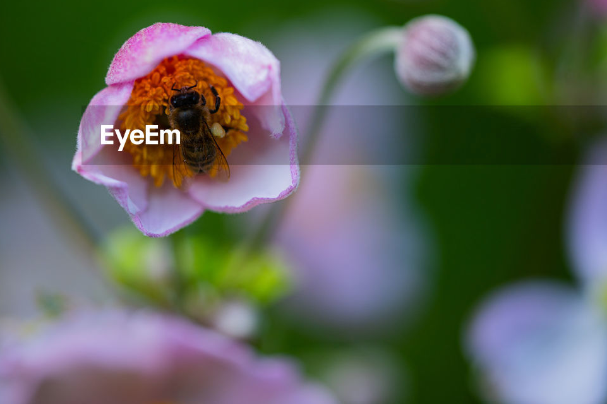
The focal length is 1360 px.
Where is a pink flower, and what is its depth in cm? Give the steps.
Position in the image: (148, 104)
Endpoints: (78, 149), (286, 107)
Apparent span = √((286 - 78)² + (149 - 107)²) = 212 px
Real span ≈ 2.8 cm
Depth = focal length × real span / apparent span = 1360 × 2.8 / 212 = 18.0 cm
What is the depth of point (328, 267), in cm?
30.9
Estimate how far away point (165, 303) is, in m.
0.231
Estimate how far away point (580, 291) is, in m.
0.280
